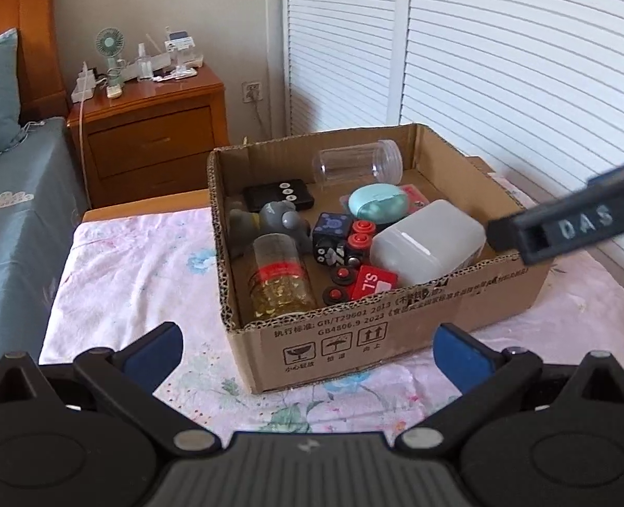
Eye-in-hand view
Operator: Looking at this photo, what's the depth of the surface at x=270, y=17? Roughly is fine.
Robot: It's 130 centimetres away.
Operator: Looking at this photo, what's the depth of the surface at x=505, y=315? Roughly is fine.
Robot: It's 29 centimetres away.
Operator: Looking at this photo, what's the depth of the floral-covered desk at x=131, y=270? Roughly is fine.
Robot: It's 35 centimetres away.
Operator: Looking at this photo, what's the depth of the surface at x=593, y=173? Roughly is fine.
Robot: It's 44 centimetres away.
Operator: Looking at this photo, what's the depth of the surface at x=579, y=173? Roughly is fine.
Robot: It's 46 centimetres away.
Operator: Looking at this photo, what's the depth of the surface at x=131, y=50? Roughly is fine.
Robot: It's 115 centimetres away.
